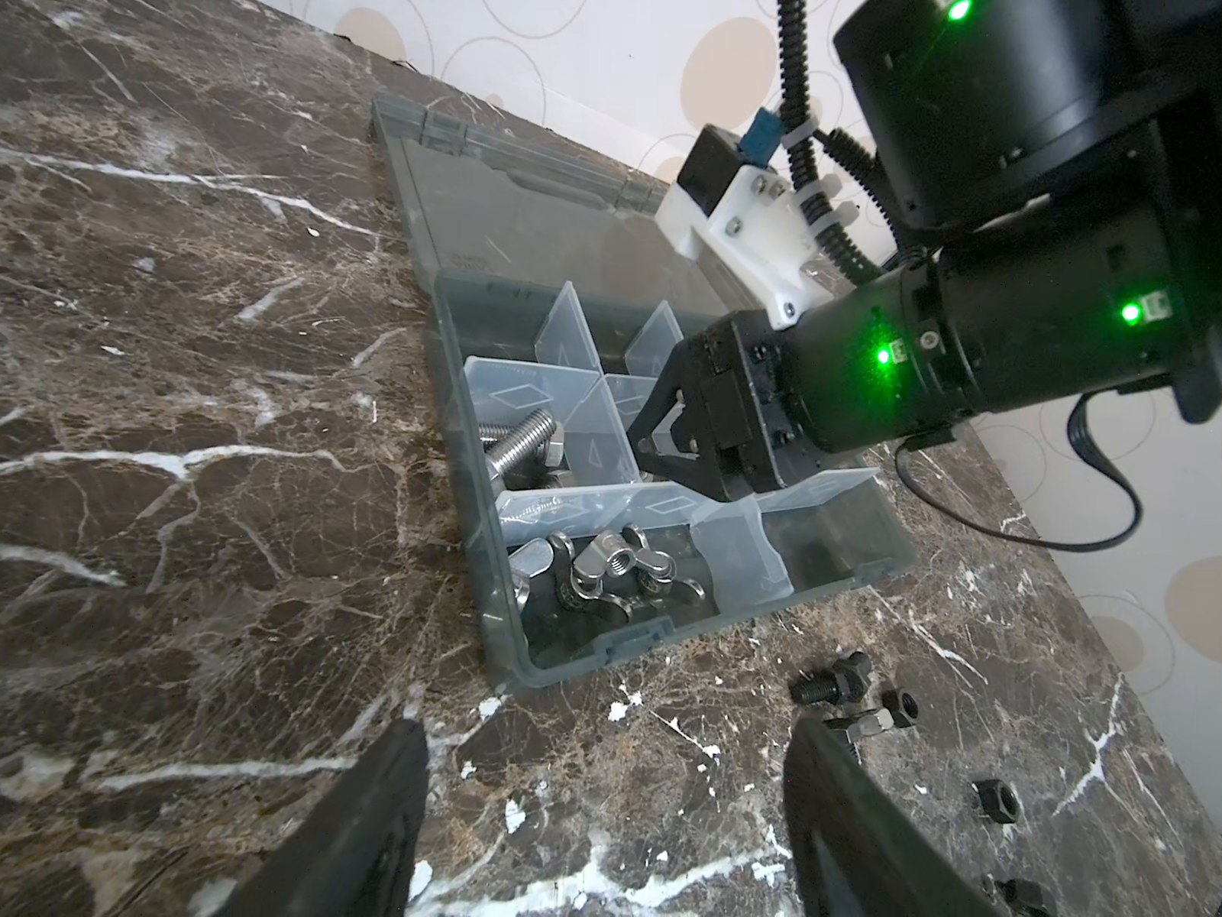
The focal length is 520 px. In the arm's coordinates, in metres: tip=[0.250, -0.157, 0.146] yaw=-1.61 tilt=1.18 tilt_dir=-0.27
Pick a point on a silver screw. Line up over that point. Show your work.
Silver screw: pixel (530, 434)
Where the gripper would land: (424, 810)
Offset right in the picture ≈ 0.014 m
Offset up in the picture ≈ 0.150 m
Picture right, in the arm's axes = (cos(yaw), sin(yaw)) = (cos(-1.61), sin(-1.61)) = (-0.039, -0.999)
Picture up, in the arm's axes = (-sin(yaw), cos(yaw)) = (0.999, -0.039)
Move = offset right * picture right + offset up * picture up = 0.014 * (-0.039, -0.999) + 0.150 * (0.999, -0.039) = (0.149, -0.020) m
Goal = tip + move = (0.250, -0.157) + (0.149, -0.020) = (0.399, -0.177) m
Length of the move = sqrt(0.149^2 + (-0.020)^2) = 0.150 m
Lined up already (within 0.02 m)? 0.150 >= 0.02, so no
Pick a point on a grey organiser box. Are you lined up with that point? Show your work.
Grey organiser box: pixel (566, 297)
Where the gripper would land: (424, 810)
Offset right in the picture ≈ 0.020 m
Offset up in the picture ≈ 0.230 m
Picture right, in the arm's axes = (cos(yaw), sin(yaw)) = (cos(-1.61), sin(-1.61)) = (-0.039, -0.999)
Picture up, in the arm's axes = (-sin(yaw), cos(yaw)) = (0.999, -0.039)
Move = offset right * picture right + offset up * picture up = 0.020 * (-0.039, -0.999) + 0.230 * (0.999, -0.039) = (0.229, -0.029) m
Goal = tip + move = (0.250, -0.157) + (0.229, -0.029) = (0.479, -0.186) m
Length of the move = sqrt(0.229^2 + (-0.029)^2) = 0.231 m
Lined up (within 0.02 m)? 0.231 >= 0.02, so no
